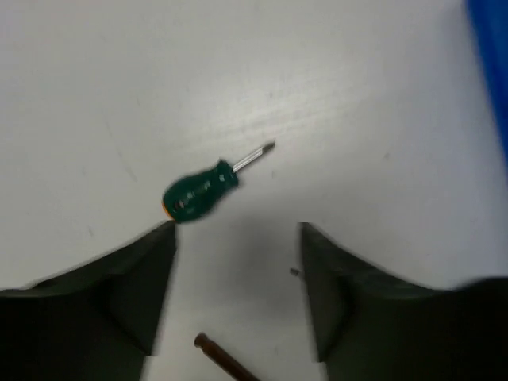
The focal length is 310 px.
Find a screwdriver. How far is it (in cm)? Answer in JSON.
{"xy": [193, 196], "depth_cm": 23.6}
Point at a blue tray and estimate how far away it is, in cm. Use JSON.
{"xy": [487, 13], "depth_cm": 20.9}
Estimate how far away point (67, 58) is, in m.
0.26
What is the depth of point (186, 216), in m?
0.24
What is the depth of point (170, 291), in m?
0.27
